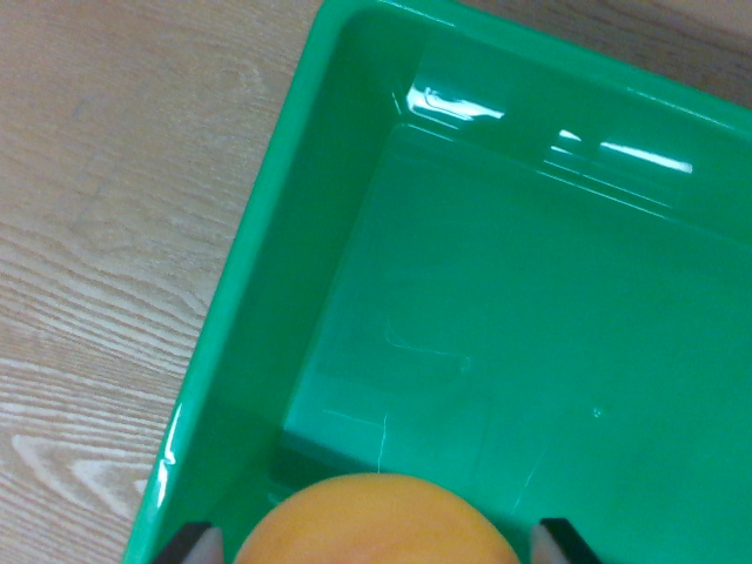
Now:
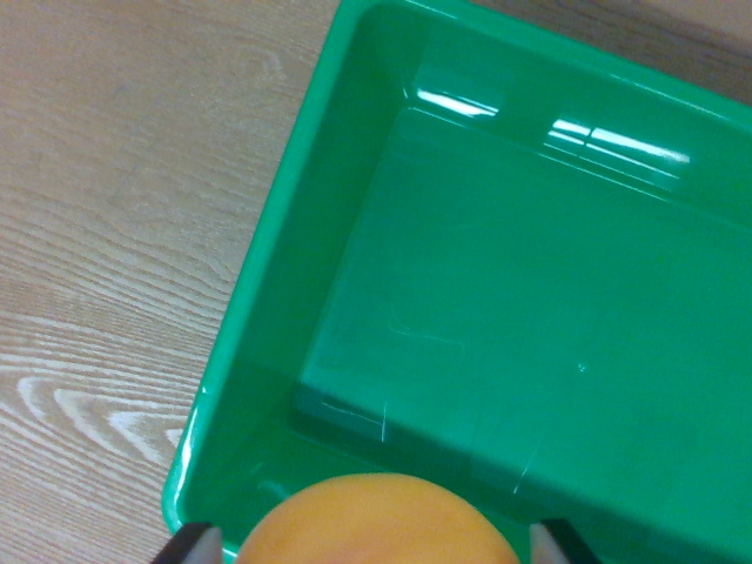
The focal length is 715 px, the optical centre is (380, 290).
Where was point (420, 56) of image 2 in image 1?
[413, 69]
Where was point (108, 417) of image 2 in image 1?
[72, 466]
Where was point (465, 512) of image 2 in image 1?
moved
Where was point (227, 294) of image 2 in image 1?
[202, 330]
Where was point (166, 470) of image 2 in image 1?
[134, 521]
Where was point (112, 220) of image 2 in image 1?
[73, 248]
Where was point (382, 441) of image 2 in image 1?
hidden
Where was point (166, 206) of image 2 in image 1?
[133, 233]
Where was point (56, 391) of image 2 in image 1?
[15, 438]
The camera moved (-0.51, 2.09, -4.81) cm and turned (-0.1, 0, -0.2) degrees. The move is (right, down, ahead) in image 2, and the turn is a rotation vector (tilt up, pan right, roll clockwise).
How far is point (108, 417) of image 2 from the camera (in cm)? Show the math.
Match in image 1: (72, 466)
Lens distortion: small
Corrected for the turn = (72, 466) rotated by (0.1, 0, 0.2) degrees = (72, 464)
Parallax in y = 464 - 417 = 47 px
Pixels from centre = 464 - 290 = 174 px
Depth = (focal length * move down - pixels from centre * move ahead) / parallax = (715 * 2.09 - 174 * (-4.81)) / 47 = (1494.35 - (-836.94)) / 47 = 2331.29 / 47 = 49.6 cm
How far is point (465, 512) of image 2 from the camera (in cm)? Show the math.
Match in image 1: it moved, so can't triangulate
Estimated depth: about 14.9 cm
